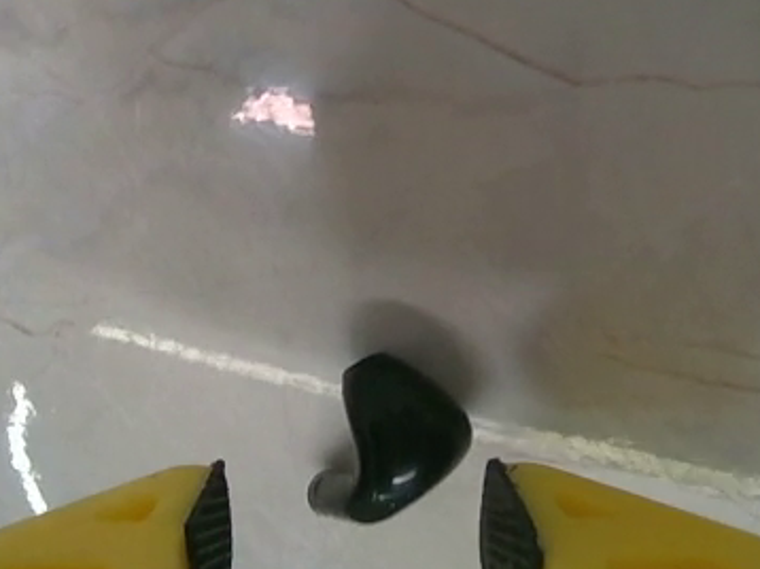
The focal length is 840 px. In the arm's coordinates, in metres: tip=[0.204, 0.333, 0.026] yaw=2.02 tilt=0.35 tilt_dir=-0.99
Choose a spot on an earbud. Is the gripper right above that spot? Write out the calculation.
Earbud: pixel (400, 440)
Spot straight below the gripper: (363, 484)
Error right in the picture ≈ 0.003 m
Error up in the picture ≈ 0.005 m
Picture right, in the arm's axes = (cos(yaw), sin(yaw)) = (cos(2.02), sin(2.02)) = (-0.434, 0.901)
Picture up, in the arm's axes = (-sin(yaw), cos(yaw)) = (-0.901, -0.434)
Move = error right · picture right + error up · picture up = 0.003 · (-0.434, 0.901) + 0.005 · (-0.901, -0.434) = (-0.006, 0.001) m
New position = tip + move = (0.204, 0.333) + (-0.006, 0.001) = (0.198, 0.334) m
Length of the move = √((-0.006)² + 0.001²) = 0.006 m
Lined up (within 0.02 m)? 0.006 < 0.02, so yes
